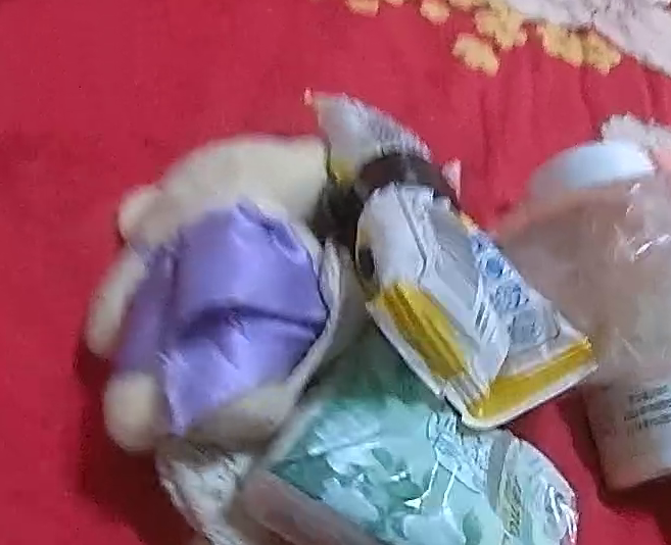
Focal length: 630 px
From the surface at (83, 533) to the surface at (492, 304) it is 110mm.
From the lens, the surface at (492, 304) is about 136mm away.
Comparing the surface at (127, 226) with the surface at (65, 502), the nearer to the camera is the surface at (65, 502).
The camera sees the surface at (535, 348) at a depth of 136mm.
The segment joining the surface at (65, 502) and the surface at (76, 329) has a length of 47mm.
